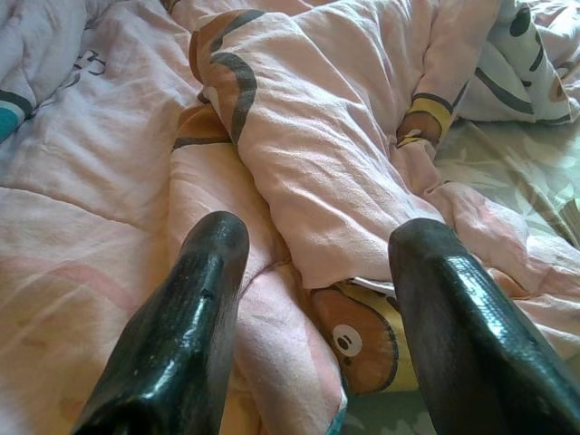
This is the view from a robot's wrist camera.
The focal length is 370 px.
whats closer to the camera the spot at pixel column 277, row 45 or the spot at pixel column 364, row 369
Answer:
spot at pixel column 364, row 369
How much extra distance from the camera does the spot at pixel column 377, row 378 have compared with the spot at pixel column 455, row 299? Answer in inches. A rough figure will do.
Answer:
3
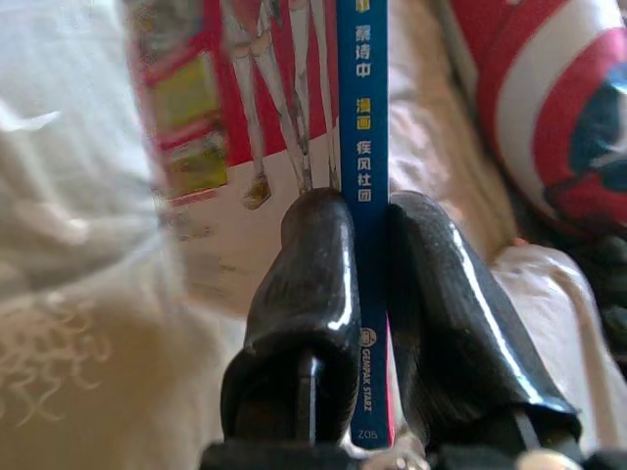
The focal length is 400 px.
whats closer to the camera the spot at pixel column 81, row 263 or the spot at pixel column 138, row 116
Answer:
spot at pixel column 81, row 263
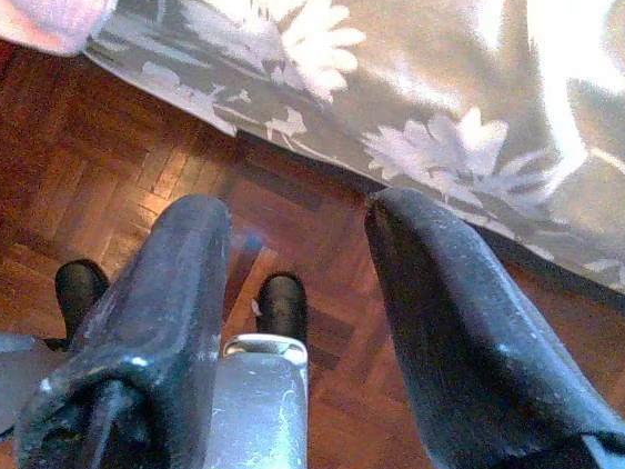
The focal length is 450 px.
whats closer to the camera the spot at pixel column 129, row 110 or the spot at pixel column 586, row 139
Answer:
spot at pixel column 586, row 139
